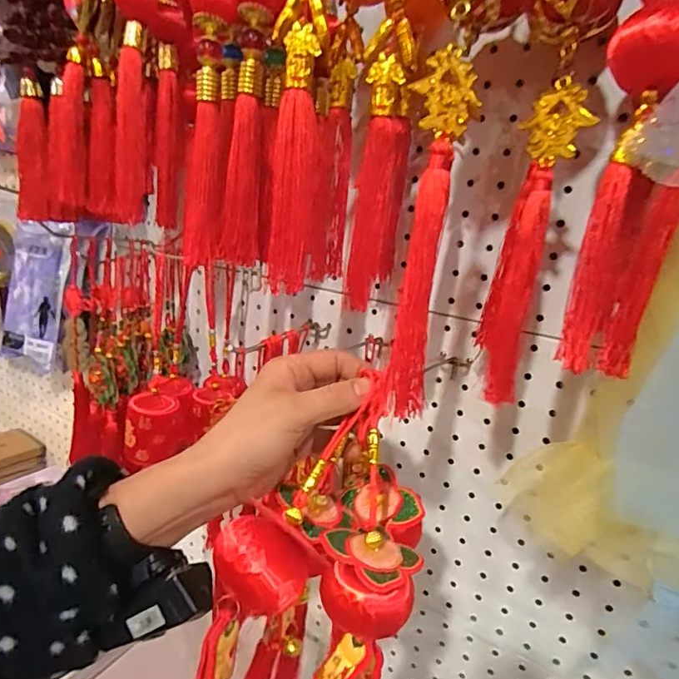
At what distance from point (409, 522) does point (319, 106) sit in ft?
1.156

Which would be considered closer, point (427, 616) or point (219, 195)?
point (219, 195)

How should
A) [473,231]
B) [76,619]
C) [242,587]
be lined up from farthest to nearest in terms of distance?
[473,231]
[76,619]
[242,587]

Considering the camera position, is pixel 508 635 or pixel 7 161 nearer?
pixel 508 635

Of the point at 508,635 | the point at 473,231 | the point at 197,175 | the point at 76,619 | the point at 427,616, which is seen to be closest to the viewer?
the point at 76,619

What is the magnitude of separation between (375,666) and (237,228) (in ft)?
1.015

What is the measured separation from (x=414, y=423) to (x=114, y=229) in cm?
47.3

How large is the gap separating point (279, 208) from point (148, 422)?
24.7 centimetres

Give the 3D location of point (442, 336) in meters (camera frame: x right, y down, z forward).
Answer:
(0.093, -0.003, 0.424)

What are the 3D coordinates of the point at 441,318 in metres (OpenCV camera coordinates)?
(0.091, -0.019, 0.421)

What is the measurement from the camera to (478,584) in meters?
0.444

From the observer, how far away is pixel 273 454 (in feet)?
0.902

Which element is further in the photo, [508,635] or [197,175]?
[508,635]

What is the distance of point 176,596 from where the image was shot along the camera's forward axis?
276mm

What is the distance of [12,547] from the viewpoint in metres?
0.264

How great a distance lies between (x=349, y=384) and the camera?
0.295 metres

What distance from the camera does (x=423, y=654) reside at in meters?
0.494

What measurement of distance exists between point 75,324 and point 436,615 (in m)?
0.506

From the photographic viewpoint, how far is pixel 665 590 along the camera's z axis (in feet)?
0.664

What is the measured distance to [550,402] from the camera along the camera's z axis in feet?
1.263

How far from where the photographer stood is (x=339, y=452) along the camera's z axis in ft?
0.996

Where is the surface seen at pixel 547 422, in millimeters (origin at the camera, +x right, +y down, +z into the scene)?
(172, 68, 388)

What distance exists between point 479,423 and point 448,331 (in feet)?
0.285
